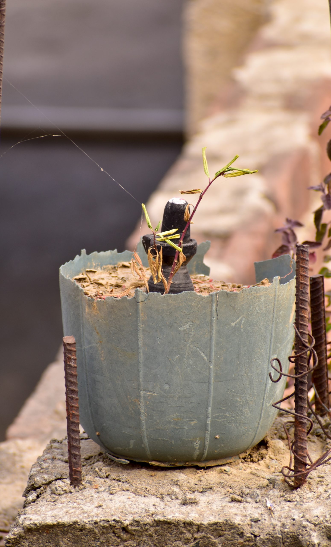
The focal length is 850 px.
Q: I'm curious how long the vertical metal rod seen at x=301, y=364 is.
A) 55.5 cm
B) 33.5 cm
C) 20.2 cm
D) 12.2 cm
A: C
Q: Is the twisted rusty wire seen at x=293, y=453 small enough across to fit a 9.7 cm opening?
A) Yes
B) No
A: A
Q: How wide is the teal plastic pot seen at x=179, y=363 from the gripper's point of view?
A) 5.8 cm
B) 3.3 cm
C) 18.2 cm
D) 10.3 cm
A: C
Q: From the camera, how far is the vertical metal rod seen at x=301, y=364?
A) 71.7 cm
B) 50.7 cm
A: A
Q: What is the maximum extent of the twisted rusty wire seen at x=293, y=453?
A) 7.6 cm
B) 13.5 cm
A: B
